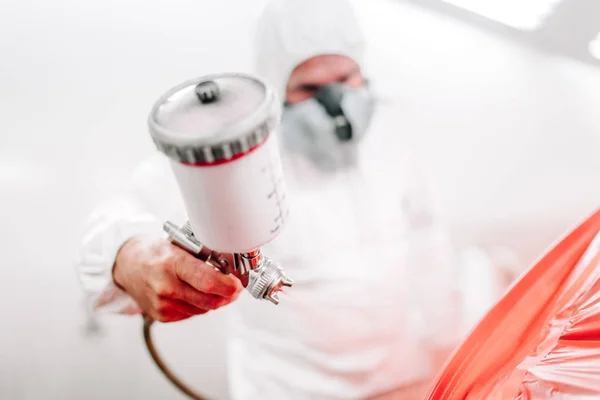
Q: Please tell me the depth of pixel (471, 194) as seen from the camera.
A. 104.9 centimetres
B. 342.5 centimetres
C. 189.6 centimetres
A: A. 104.9 centimetres
Q: Which has the larger distance to the camera, pixel (180, 99) or the respirator mask?
A. the respirator mask
B. pixel (180, 99)
A: A. the respirator mask
Q: checking depth order, pixel (461, 249) or the spray gun metal body nearer the camera?
A. the spray gun metal body
B. pixel (461, 249)
A: A. the spray gun metal body
Q: How far off is pixel (540, 127) from whoever took this picture?
A. 104.2 centimetres
B. 59.9 centimetres
C. 34.5 centimetres
D. 19.8 centimetres
A: A. 104.2 centimetres
Q: Distance between the respirator mask seen at (329, 125) and the spray gun metal body seen at (235, 264) please
A. 30.8 centimetres
B. 48.3 centimetres
A: A. 30.8 centimetres
